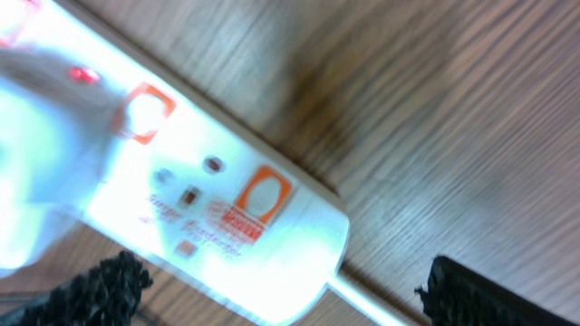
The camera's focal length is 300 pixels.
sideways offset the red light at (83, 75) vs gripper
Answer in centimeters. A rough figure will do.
Close to 7 centimeters to the left.

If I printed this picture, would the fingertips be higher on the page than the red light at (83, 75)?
No.

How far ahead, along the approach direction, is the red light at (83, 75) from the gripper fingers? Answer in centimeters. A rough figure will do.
That'd be 3 centimeters.

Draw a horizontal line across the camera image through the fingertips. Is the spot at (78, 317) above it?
No.

